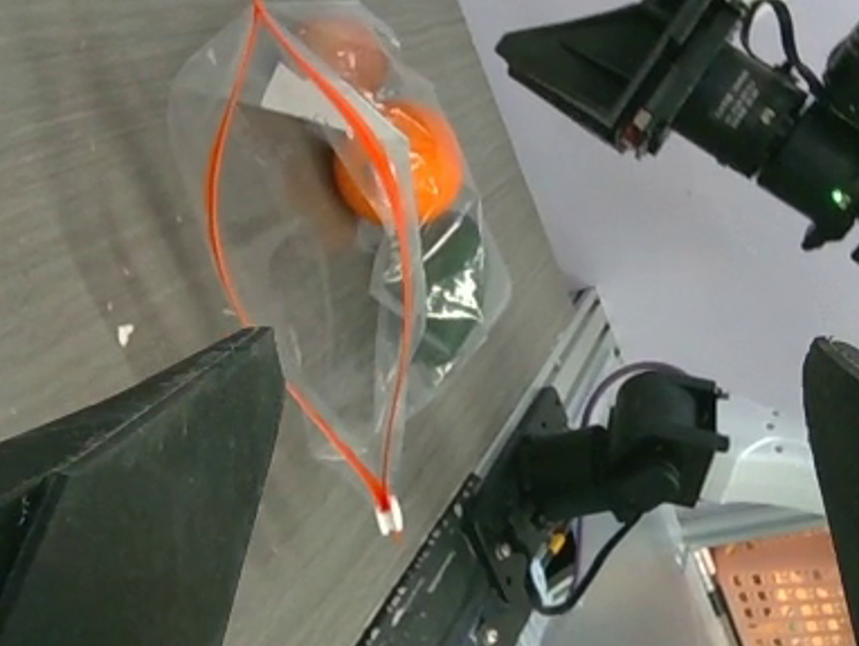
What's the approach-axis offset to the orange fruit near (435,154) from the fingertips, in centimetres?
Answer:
The orange fruit near (435,154) is 29cm ahead.
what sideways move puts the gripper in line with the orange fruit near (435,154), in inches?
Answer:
Approximately 3in to the left.
